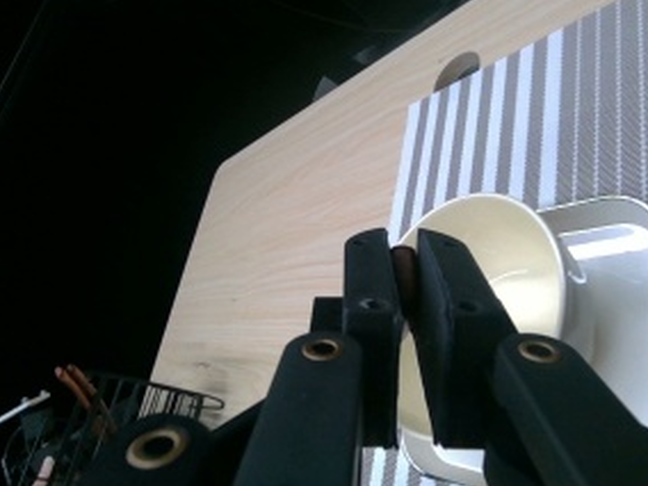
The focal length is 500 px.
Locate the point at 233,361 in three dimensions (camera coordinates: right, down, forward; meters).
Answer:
(-0.099, 0.131, 0.557)

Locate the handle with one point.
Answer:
(402, 270)

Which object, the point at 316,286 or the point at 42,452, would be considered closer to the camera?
the point at 316,286

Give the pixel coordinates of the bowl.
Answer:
(507, 249)

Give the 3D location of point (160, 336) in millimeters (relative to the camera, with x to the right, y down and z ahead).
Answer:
(-432, 248, 1345)

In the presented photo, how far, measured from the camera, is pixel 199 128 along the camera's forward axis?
1430 millimetres

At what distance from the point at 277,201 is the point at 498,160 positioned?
32.8 centimetres

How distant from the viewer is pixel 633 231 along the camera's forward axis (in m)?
0.242

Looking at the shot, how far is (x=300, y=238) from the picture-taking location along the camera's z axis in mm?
534

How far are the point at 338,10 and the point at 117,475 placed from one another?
1.747 meters

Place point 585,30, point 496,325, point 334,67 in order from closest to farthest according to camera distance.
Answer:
point 496,325, point 585,30, point 334,67

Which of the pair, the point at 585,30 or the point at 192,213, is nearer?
the point at 585,30

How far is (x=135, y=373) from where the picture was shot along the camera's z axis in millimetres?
1303

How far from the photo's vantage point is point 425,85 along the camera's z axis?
17.49 inches

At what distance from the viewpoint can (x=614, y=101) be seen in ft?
0.912

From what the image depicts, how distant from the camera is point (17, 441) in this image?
1.908 ft

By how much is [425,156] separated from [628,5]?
6.77 inches

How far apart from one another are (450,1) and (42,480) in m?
1.653

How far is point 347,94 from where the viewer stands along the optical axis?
1.841 ft
